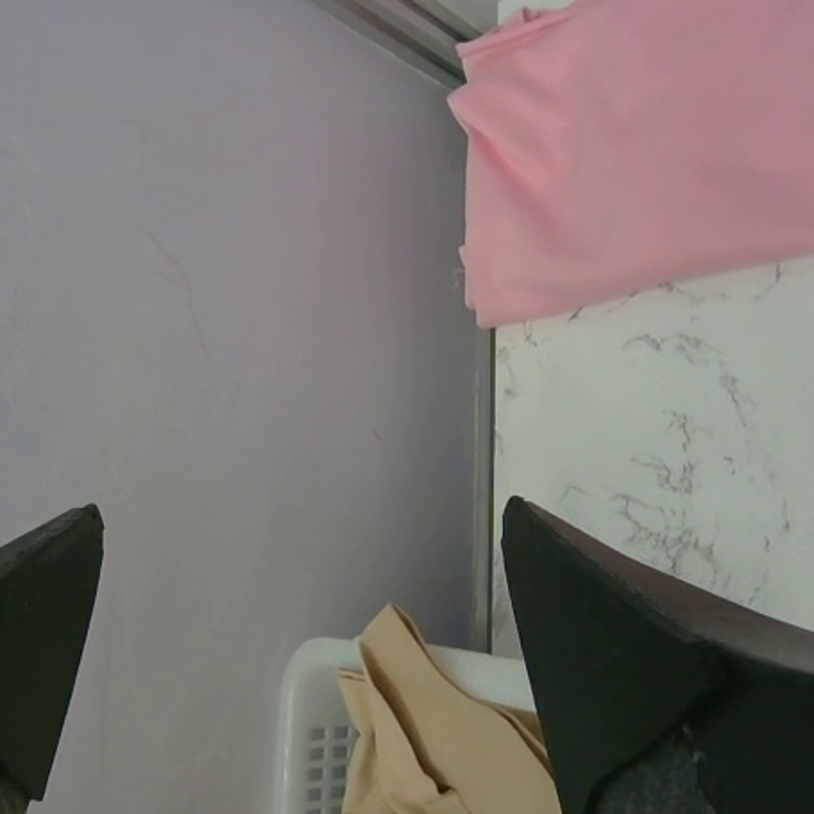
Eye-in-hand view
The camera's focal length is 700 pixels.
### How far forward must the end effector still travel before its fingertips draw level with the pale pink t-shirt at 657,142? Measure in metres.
The pale pink t-shirt at 657,142 is 0.238 metres ahead.

